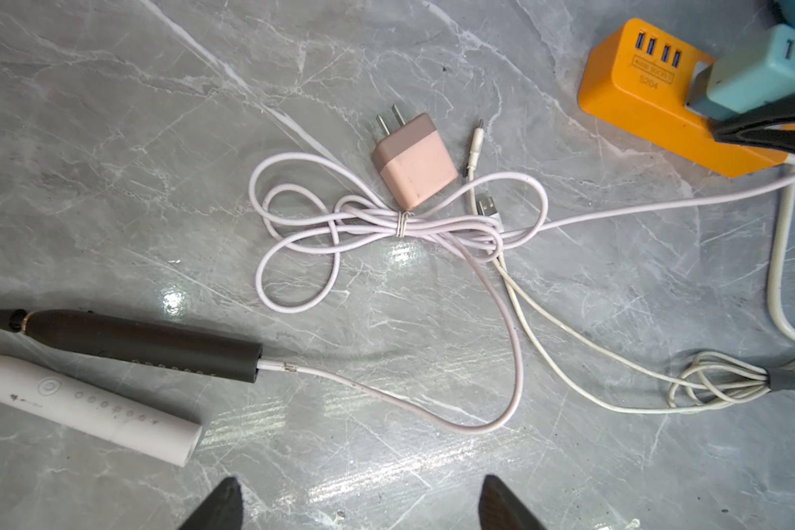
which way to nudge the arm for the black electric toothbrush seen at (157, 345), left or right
left

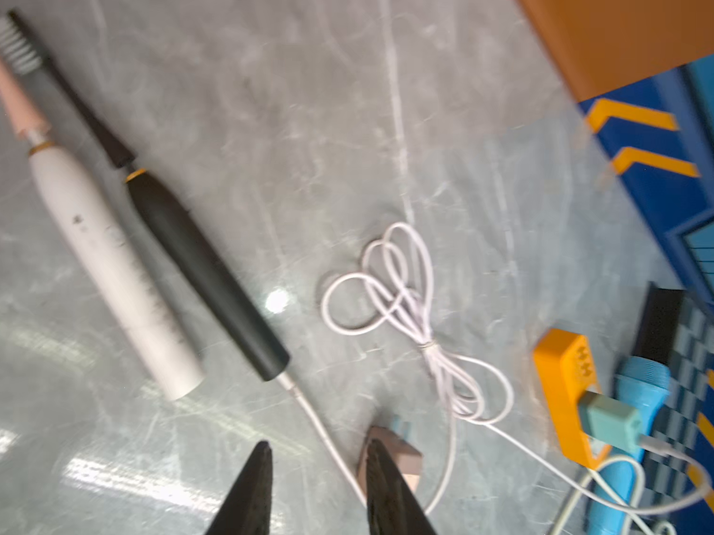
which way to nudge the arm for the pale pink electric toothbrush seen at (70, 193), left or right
left

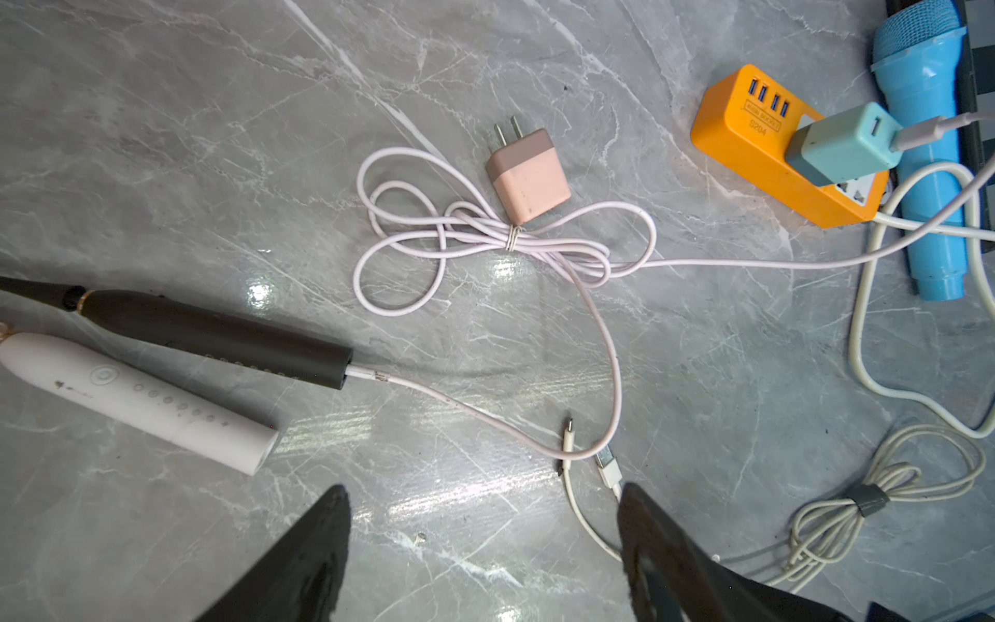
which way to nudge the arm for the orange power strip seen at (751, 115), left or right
right

